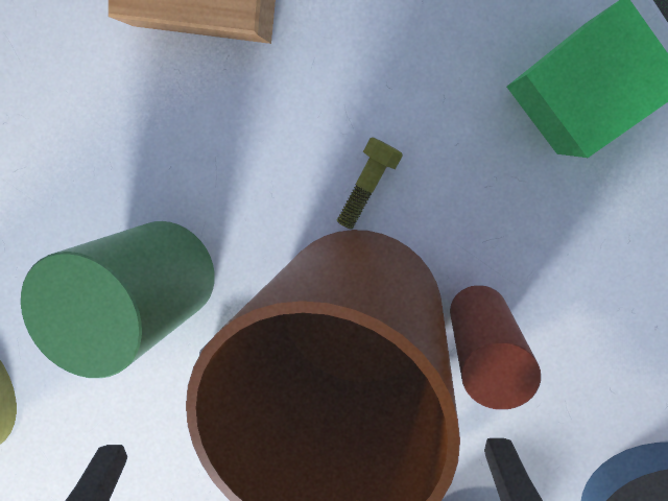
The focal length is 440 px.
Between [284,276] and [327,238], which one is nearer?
[284,276]

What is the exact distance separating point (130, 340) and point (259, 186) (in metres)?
0.079

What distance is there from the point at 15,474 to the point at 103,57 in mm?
247

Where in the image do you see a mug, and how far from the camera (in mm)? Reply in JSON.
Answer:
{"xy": [331, 382], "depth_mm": 194}

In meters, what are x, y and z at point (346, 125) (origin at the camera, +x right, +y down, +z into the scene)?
(0.005, -0.050, 0.175)

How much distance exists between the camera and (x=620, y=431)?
18.5 cm

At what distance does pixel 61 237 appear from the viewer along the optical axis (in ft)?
0.699

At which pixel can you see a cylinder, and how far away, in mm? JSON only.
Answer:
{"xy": [492, 350], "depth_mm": 132}

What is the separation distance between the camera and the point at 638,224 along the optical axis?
16.4 cm

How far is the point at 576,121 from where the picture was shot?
0.430ft

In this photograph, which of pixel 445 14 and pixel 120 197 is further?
pixel 120 197

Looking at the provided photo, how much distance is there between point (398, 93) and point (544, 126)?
5.4 cm

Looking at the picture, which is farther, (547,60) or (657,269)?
(657,269)

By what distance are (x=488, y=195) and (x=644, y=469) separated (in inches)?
4.97

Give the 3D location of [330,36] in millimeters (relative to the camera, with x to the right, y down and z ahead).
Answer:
(-1, -82, 168)

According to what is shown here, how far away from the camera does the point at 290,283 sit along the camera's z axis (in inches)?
4.79

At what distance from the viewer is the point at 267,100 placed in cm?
17.8

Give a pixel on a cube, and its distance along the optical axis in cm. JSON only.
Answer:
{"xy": [596, 82], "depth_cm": 12.8}

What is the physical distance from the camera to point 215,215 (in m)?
0.195

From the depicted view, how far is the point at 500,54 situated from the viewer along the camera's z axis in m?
0.158

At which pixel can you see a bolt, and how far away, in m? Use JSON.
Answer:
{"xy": [368, 180], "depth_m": 0.168}
